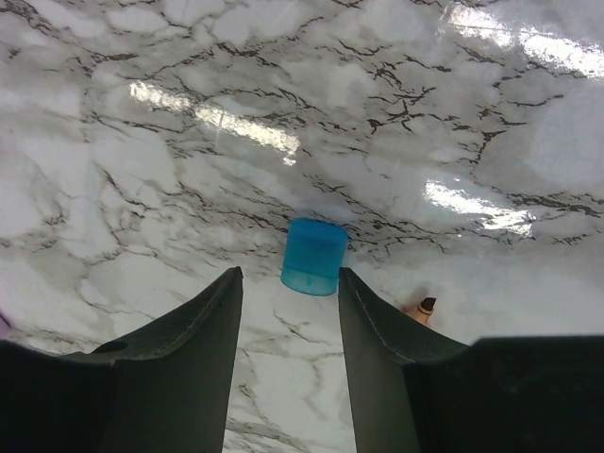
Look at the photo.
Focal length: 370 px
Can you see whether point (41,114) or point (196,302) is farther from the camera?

point (41,114)

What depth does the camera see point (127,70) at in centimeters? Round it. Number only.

15

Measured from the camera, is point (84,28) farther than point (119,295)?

no

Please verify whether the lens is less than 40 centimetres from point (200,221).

yes

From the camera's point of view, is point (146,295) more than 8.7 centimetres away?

yes

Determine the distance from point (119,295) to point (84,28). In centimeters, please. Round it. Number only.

14

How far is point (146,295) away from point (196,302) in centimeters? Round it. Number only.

13

